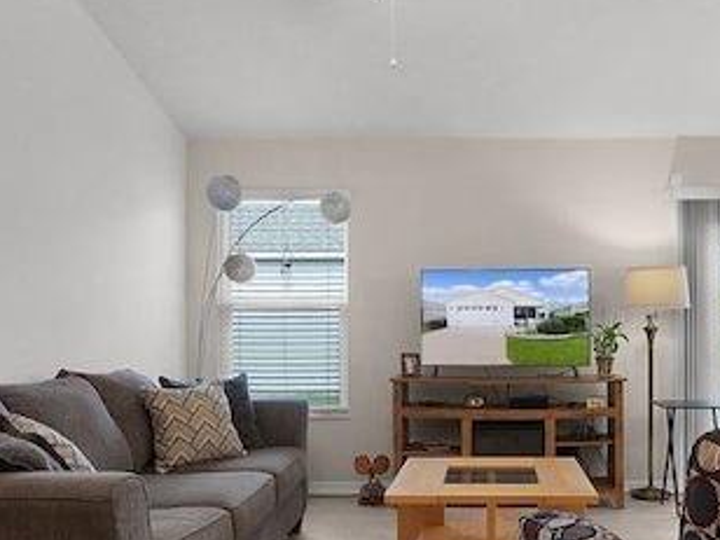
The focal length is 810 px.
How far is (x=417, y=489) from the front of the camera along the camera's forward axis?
3.00m

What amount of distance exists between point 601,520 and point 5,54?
368 centimetres

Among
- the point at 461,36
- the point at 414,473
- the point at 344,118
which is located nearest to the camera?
the point at 414,473

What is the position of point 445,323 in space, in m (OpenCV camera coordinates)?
(0.56, 0.35, 5.16)

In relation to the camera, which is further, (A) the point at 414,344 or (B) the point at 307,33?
(A) the point at 414,344

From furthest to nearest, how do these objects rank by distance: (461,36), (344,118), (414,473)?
1. (344,118)
2. (461,36)
3. (414,473)

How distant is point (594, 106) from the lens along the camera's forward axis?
4.91 metres

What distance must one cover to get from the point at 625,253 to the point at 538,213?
635 millimetres

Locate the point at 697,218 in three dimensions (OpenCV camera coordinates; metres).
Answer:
(2.26, -0.35, 5.20)

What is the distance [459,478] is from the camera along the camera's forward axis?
10.9 feet

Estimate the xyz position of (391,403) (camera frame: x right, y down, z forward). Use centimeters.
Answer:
(22, 90, 539)

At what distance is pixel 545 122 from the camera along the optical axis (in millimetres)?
5158

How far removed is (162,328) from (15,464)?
3121 millimetres

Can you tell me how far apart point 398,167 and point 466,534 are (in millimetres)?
2954

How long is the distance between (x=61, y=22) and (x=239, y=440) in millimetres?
2137

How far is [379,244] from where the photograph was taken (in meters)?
5.49

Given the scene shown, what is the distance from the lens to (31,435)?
105 inches

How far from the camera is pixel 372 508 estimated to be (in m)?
4.92

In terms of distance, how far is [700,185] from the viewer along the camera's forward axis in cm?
516

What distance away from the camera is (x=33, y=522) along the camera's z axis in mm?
1997

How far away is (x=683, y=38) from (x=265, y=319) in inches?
125

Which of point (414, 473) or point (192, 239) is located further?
point (192, 239)

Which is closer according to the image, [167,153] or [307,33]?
[307,33]
